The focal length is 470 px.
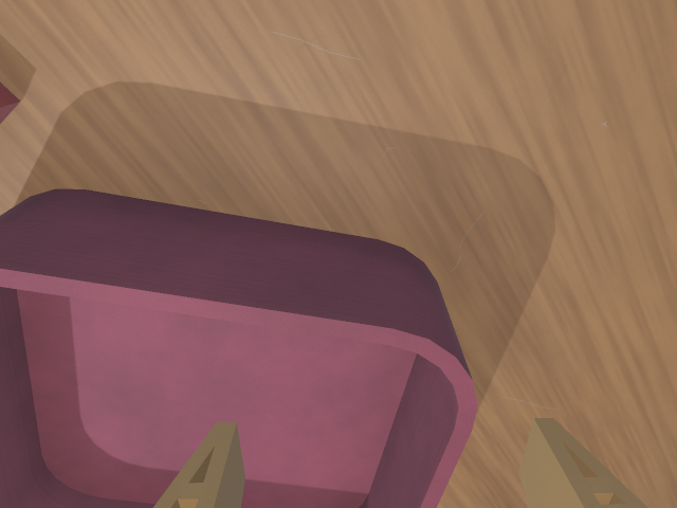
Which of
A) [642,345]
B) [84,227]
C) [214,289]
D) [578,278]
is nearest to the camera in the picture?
[214,289]

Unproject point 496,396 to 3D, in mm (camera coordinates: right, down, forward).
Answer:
(101, 91, 302)

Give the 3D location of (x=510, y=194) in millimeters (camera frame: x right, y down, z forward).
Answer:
(86, -30, 237)

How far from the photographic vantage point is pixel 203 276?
0.188 metres

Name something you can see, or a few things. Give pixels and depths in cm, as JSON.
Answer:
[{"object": "bin", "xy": [178, 376], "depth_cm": 28.9}]

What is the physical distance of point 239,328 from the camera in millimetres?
272

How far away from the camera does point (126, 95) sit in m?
0.214

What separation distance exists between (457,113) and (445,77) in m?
0.017

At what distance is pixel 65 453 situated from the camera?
1.054 ft

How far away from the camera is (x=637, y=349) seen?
0.285m

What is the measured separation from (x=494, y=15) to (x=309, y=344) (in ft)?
0.627

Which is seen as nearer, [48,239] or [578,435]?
[48,239]

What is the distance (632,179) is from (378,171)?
126 millimetres

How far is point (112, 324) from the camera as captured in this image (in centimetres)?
27.0

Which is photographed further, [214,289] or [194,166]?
[194,166]

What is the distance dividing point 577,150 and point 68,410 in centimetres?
33.1

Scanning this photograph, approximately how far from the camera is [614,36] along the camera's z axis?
8.01 inches

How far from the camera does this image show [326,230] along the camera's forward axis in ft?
0.808
